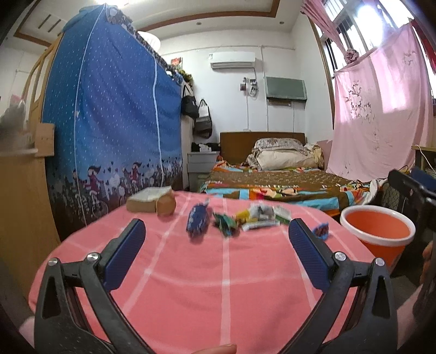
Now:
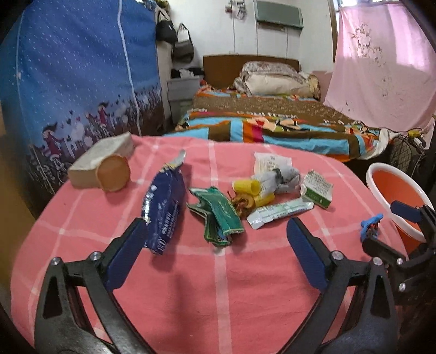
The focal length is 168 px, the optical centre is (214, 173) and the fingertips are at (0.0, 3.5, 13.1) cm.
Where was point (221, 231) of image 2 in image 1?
[228, 229]
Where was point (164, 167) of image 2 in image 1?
[199, 203]
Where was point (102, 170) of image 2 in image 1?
[160, 201]
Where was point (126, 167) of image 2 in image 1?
[174, 203]
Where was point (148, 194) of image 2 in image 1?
[192, 212]
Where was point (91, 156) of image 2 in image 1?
[145, 194]
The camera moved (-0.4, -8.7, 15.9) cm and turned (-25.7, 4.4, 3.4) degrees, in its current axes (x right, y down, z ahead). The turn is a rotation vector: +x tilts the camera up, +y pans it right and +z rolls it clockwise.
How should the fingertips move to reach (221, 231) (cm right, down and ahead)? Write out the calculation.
Match in image 1: (228, 229)
Lens distortion: small
Without the rotation = (228, 229) rotated by (25.7, -4.4, -3.4) degrees = (215, 151)
Shift in y = 151 - 231 = -80 px
Pixels from centre = 151 - 173 = -22 px
Depth = (focal length × move down - pixels from centre × move ahead) / shift = (168 × (-8.7) - (-22) × 15.9) / (-80) = (-1461.6 - (-349.8)) / (-80) = -1111.8 / (-80) = 13.9 cm
Right of the camera ≈ 0.5 cm
Down from the camera ≈ 5.0 cm
Offset = (right, down, depth) - fingertips = (0.5, 5.0, 13.9) - (0.0, 3.5, 13.1) = (0.5, 1.5, 0.8) cm
Would the fingertips close on that exact spot? maybe
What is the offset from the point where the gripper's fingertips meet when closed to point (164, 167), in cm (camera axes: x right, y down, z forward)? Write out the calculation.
Match in image 1: (199, 203)
Lens distortion: small
Without the rotation = (199, 203) rotated by (25.7, -4.4, -3.4) degrees = (185, 127)
Shift in y = 127 - 167 = -40 px
Pixels from centre = 127 - 173 = -46 px
Depth = (focal length × move down - pixels from centre × move ahead) / shift = (168 × (-8.7) - (-46) × 15.9) / (-40) = (-1461.6 - (-731.4)) / (-40) = -730.2 / (-40) = 18.3 cm
Right of the camera ≈ -5.7 cm
Down from the camera ≈ -0.7 cm
Offset = (right, down, depth) - fingertips = (-5.7, -0.7, 18.3) - (0.0, 3.5, 13.1) = (-5.7, -4.2, 5.2) cm
Would the fingertips close on that exact spot? no
